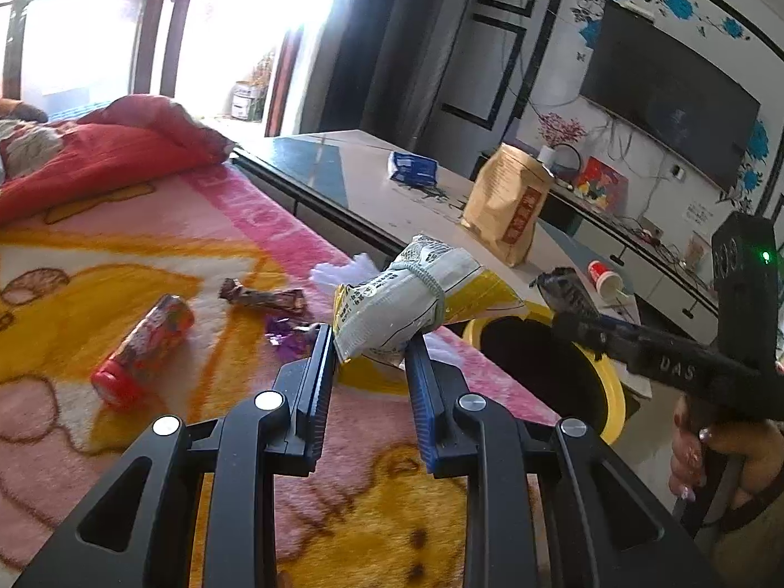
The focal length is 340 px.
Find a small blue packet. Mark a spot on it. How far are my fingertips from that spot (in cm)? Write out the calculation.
Where the fingertips would meet: pixel (370, 342), depth ≈ 13.1 cm
Small blue packet: pixel (413, 167), depth ≈ 104.3 cm
Forward = object depth − fingertip depth = 104.3 − 13.1 = 91.2 cm
Right of the fingertips ≈ 13.5 cm
Down from the fingertips ≈ -30.4 cm
Total distance = √(forward² + right² + down²) = √(91.2² + 13.5² + (-30.4)²) = 97.1 cm
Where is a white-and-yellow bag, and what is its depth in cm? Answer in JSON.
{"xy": [411, 293], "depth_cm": 11.6}
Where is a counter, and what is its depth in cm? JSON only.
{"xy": [350, 178], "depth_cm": 95.5}
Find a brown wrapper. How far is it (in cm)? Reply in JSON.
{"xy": [261, 298], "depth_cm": 27.0}
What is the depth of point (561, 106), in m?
1.826
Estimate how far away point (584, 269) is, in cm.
90.9
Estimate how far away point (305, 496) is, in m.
0.159
